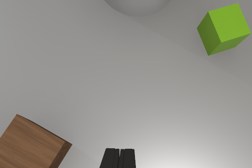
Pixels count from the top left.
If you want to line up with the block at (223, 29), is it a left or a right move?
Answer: Should be right.
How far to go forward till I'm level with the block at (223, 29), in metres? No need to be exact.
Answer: The block at (223, 29) is 0.06 metres ahead.
